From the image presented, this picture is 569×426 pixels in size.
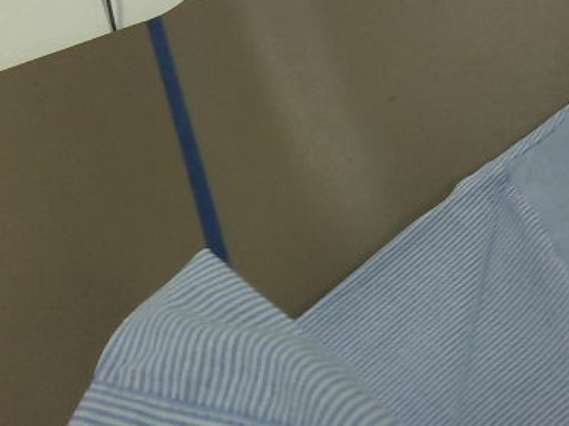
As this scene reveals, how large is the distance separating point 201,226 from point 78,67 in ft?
0.46

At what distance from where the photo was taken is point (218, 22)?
0.45 meters

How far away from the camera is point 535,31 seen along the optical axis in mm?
408

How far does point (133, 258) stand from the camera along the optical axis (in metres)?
0.40

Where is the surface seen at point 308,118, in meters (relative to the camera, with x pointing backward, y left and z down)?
(-0.412, -0.014, -0.055)

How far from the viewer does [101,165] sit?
16.66 inches

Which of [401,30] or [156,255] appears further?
[401,30]

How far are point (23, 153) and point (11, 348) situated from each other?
0.12 m

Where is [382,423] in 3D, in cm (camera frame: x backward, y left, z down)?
(-16.0, -2.2, 4.7)

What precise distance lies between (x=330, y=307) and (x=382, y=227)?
5.2 cm

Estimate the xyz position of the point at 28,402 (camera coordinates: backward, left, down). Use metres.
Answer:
(-0.374, 0.129, 0.096)

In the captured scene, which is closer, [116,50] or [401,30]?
[401,30]

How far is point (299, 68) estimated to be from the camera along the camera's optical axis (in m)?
0.43

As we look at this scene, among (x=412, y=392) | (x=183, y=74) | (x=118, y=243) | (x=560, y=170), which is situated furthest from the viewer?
(x=183, y=74)

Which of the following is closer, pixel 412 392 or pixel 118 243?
pixel 412 392

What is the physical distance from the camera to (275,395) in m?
0.17

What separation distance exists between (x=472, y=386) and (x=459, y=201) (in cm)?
9.5

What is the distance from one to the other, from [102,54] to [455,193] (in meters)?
0.24

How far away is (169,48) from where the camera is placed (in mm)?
449

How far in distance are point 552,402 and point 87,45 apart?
13.46 inches

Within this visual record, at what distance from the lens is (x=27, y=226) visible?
416 millimetres

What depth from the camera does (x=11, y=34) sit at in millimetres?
619

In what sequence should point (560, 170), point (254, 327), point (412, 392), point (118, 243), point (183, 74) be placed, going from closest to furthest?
point (254, 327) → point (412, 392) → point (560, 170) → point (118, 243) → point (183, 74)
